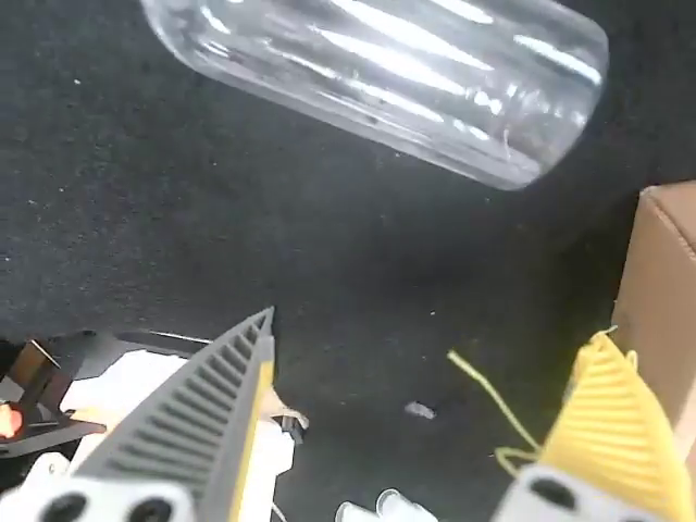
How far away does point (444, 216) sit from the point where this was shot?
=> About 6.5 in.
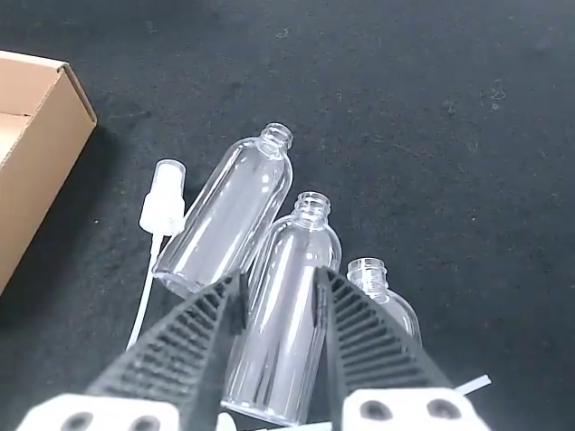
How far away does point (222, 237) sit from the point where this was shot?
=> About 7.6 in.
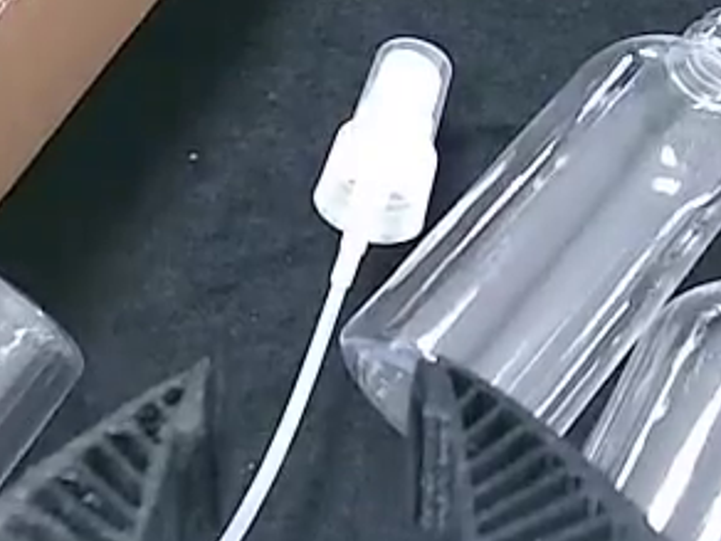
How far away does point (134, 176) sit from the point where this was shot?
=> About 9.2 in.
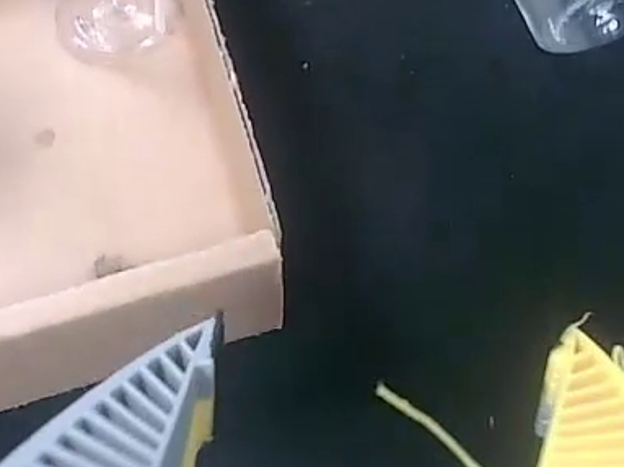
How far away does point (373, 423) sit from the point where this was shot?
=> About 7.5 in.
